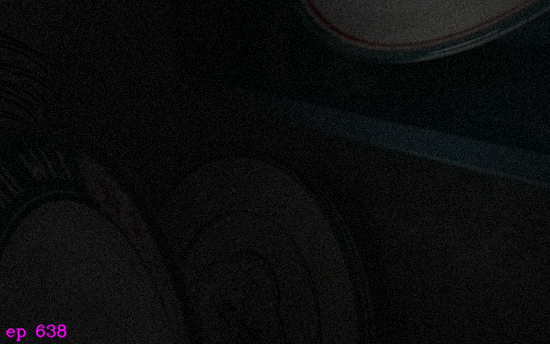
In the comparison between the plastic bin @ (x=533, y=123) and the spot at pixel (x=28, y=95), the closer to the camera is the plastic bin @ (x=533, y=123).
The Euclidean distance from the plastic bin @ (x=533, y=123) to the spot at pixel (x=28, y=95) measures 63 cm.
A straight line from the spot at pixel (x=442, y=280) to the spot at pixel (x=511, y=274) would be 3 cm long.
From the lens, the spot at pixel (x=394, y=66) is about 22 cm away.
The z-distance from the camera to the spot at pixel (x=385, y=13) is 20 cm.
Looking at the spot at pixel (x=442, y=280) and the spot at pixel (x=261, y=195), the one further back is the spot at pixel (x=261, y=195).
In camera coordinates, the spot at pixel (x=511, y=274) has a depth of 17 cm.
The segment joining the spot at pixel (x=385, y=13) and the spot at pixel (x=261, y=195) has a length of 11 cm.
